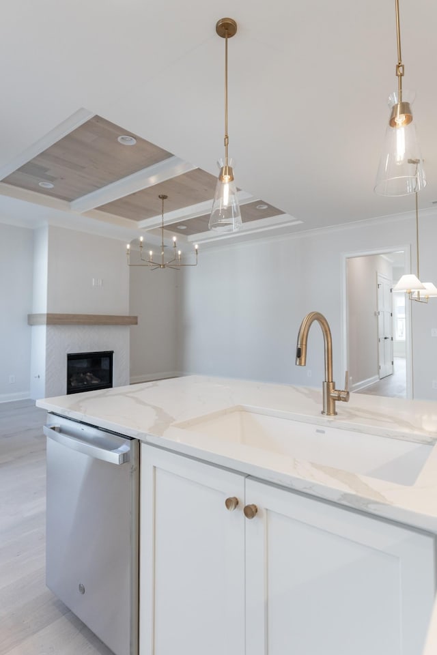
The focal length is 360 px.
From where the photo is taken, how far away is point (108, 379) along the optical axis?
20.6 feet

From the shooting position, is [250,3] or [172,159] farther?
[172,159]

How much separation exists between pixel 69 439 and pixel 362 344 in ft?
20.4

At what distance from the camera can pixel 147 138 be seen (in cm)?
302

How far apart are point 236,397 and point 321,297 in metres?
4.54

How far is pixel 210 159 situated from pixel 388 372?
669 centimetres

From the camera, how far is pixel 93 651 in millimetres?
1396

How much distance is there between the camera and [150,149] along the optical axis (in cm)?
357

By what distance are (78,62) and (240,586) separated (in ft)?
8.72

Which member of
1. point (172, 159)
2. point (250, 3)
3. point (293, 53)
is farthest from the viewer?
point (172, 159)

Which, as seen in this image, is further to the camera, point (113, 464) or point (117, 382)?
point (117, 382)

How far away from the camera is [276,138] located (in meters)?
3.00

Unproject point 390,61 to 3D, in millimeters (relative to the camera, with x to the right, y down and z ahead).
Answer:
(1006, -1557, 2119)

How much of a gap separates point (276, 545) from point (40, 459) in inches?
123

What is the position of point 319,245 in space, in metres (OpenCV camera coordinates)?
(1.64, -1.33, 5.86)

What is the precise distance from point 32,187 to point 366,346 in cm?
601

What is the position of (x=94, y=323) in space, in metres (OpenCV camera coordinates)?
(-2.02, -0.07, 5.91)

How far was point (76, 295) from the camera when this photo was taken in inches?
230

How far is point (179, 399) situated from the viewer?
159 cm

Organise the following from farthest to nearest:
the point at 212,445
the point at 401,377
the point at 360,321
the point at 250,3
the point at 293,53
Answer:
the point at 401,377, the point at 360,321, the point at 293,53, the point at 250,3, the point at 212,445

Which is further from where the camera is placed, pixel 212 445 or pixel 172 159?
pixel 172 159

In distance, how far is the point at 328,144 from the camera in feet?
10.2

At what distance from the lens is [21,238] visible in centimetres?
572
